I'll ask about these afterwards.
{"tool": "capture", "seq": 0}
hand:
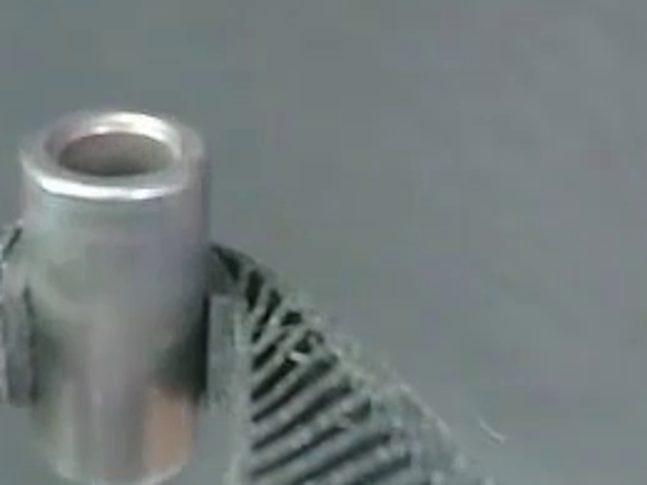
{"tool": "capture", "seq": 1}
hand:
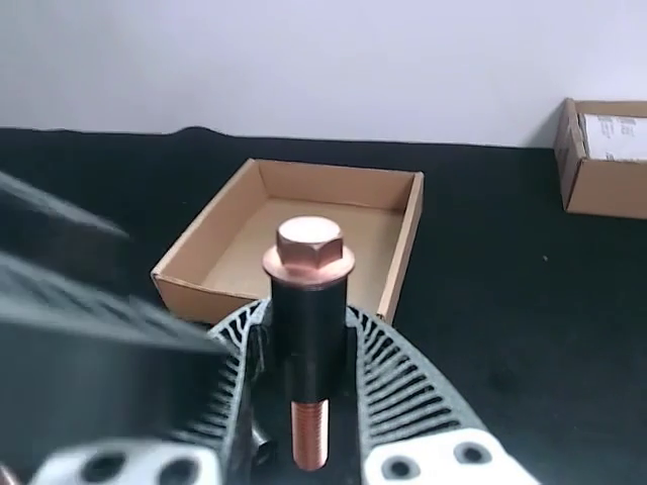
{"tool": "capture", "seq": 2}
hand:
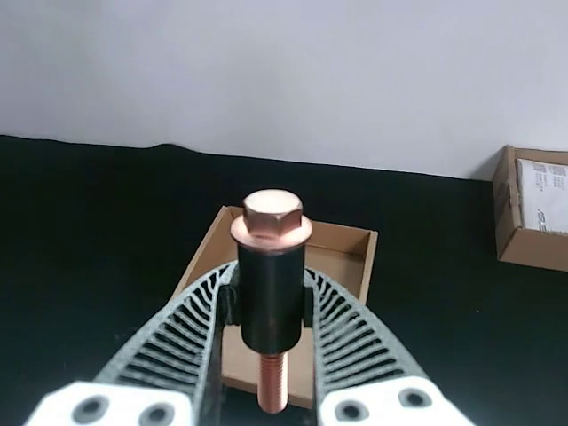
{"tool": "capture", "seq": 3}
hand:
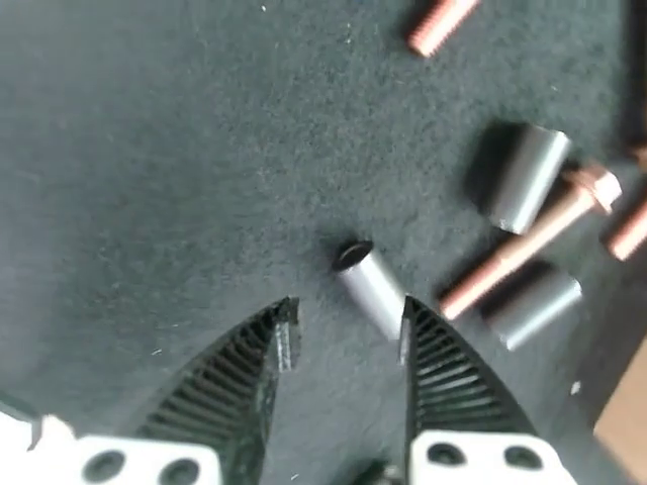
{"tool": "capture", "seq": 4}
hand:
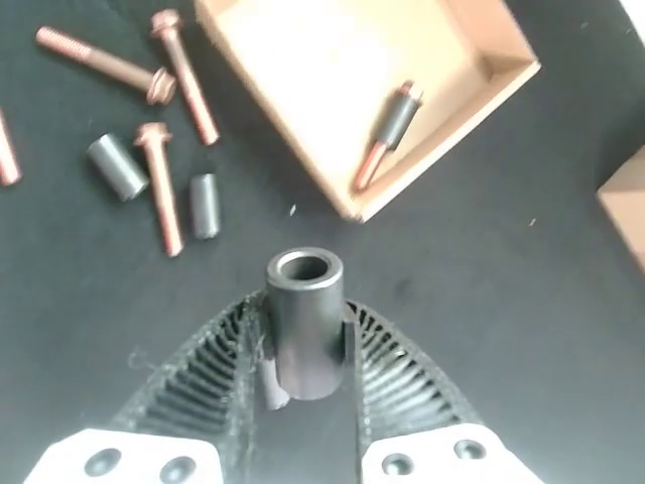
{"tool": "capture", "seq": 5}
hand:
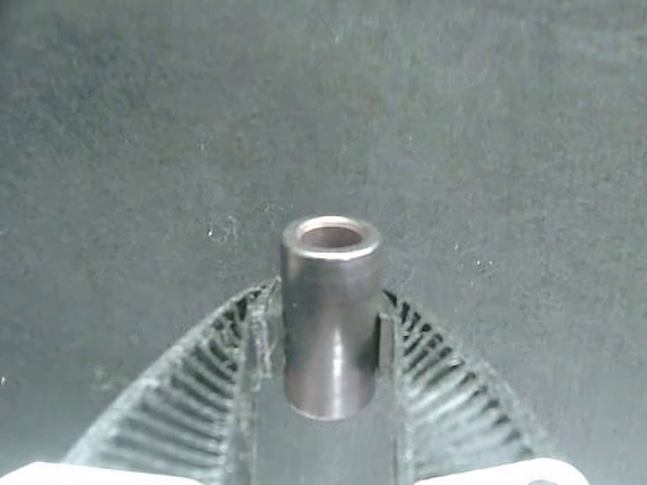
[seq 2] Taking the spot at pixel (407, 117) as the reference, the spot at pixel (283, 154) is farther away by 3.0 inches.
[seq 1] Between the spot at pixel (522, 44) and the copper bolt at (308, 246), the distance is 15.0 inches.
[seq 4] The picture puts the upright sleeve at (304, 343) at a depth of 4.5 inches.
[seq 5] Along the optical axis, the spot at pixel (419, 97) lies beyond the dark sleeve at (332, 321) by 4.8 inches.
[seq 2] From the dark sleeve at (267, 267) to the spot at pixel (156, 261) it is 13.1 inches.
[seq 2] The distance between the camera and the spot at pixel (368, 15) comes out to 13.8 inches.
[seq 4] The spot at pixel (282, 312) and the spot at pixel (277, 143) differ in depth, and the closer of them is the spot at pixel (282, 312).
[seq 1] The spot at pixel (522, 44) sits 15.7 inches from the camera.
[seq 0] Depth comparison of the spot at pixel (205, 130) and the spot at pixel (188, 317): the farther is the spot at pixel (205, 130).
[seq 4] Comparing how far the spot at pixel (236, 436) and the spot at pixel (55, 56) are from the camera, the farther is the spot at pixel (55, 56).
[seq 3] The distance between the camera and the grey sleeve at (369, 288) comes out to 6.5 inches.
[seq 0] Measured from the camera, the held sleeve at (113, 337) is 4.6 inches away.
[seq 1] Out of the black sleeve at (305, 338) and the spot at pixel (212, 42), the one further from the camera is the spot at pixel (212, 42).
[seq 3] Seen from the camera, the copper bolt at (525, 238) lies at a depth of 6.8 inches.
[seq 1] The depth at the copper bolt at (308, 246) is 4.1 inches.
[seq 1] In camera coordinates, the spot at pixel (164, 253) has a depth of 15.2 inches.
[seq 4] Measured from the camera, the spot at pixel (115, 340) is 11.0 inches away.
